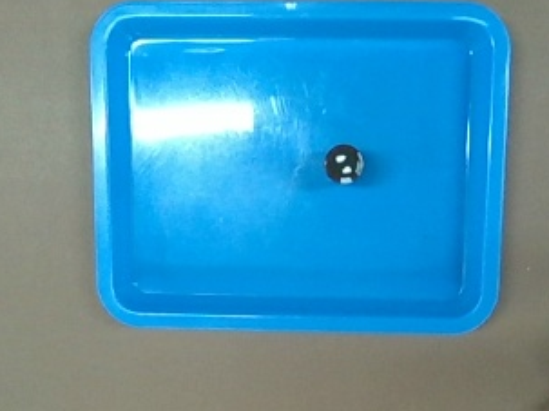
What depth does the camera see the spot at pixel x=381, y=42 at? Roughly is fine. Reply in plain English. Roughly 0.59 m from the viewpoint.
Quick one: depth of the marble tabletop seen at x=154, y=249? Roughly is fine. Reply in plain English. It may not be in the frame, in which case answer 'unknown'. unknown
Find the depth of the spot at pixel x=430, y=212. Roughly is fine. Reply in plain English. About 0.59 m.
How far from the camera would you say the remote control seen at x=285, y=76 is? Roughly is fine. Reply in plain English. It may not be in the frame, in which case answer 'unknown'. unknown
